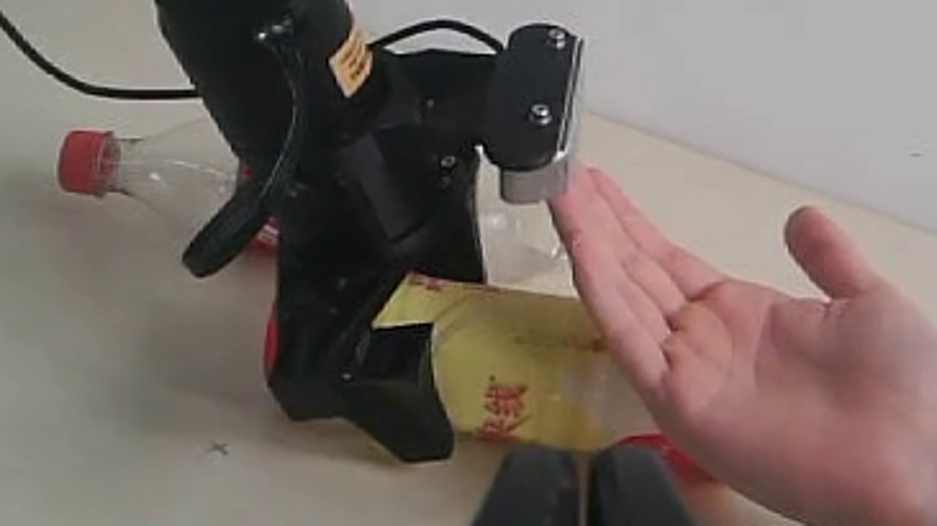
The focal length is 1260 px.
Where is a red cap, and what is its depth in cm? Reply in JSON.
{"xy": [85, 150], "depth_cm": 60.2}
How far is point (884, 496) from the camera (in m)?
0.373
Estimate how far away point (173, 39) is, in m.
0.412
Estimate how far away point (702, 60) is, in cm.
76.5
